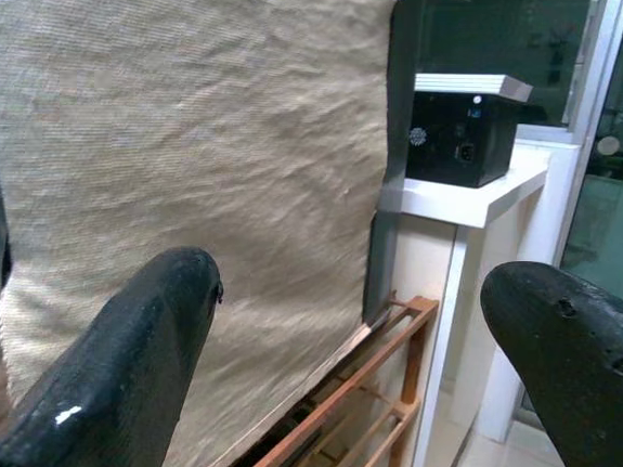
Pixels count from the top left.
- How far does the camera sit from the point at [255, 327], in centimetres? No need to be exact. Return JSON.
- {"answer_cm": 32}
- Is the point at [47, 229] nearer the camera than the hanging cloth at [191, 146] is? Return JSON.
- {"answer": true}
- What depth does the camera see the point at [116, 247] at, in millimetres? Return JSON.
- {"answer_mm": 222}
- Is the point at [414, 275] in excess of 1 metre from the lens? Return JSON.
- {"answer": false}
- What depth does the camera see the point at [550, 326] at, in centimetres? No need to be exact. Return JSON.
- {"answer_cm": 8}
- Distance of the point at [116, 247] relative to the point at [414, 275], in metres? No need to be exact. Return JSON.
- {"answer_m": 0.53}
